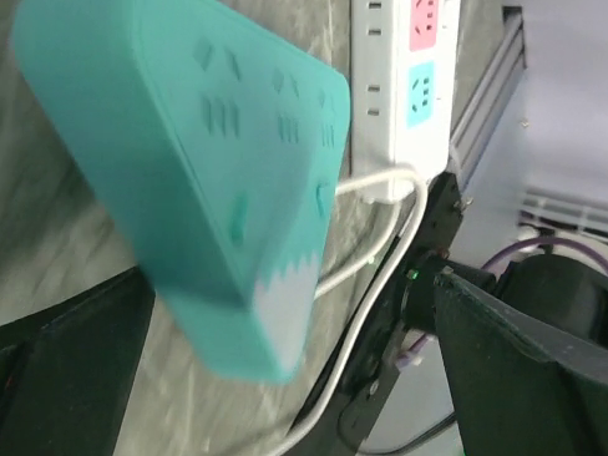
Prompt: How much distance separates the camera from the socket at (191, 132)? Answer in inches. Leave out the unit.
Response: 4.2

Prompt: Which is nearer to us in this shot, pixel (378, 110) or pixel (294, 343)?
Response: pixel (294, 343)

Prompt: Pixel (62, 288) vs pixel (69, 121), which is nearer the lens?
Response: pixel (69, 121)

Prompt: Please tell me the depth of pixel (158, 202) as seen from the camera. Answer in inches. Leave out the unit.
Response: 4.5

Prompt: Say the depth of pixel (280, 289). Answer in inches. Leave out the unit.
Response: 6.1

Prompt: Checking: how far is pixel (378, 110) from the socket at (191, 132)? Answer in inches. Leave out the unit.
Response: 6.9

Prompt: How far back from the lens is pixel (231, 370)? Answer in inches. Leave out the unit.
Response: 6.3

